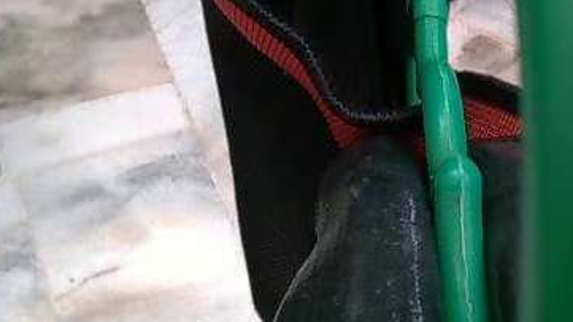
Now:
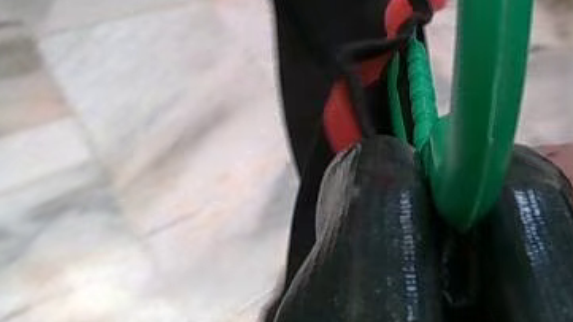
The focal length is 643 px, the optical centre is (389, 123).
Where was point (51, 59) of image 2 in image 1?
[158, 23]
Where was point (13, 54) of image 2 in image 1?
[123, 15]
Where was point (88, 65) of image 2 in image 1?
[192, 33]
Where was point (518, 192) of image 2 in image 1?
on the gripper
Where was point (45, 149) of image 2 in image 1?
[145, 113]
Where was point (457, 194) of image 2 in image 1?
on the gripper
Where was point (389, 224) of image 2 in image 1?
on the gripper
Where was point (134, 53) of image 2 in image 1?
hidden
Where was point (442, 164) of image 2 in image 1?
on the gripper
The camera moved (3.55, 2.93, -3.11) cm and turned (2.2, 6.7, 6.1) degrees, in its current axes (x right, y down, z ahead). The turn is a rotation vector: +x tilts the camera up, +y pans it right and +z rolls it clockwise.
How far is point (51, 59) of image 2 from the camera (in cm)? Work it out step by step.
In image 1: (158, 23)
Lens distortion: small
With the camera's turn undone = (158, 23) rotated by (-2.2, -6.7, -6.1) degrees = (62, 74)
Parallax in y = 74 - 59 = 15 px
Pixels from centre = 74 - 123 = -49 px
Depth = (focal length * move down - pixels from centre * move ahead) / parallax = (643 * 2.93 - (-49) * (-3.11)) / 15 = (1883.99 - 152.39) / 15 = 1731.6 / 15 = 115.4 cm
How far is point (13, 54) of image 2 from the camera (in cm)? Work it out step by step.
In image 1: (123, 15)
Lens distortion: small
With the camera's turn undone = (123, 15) rotated by (-2.2, -6.7, -6.1) degrees = (22, 69)
Parallax in y = 69 - 54 = 15 px
Pixels from centre = 69 - 123 = -54 px
Depth = (focal length * move down - pixels from centre * move ahead) / parallax = (643 * 2.93 - (-54) * (-3.11)) / 15 = (1883.99 - 167.94) / 15 = 1716.05 / 15 = 114.4 cm
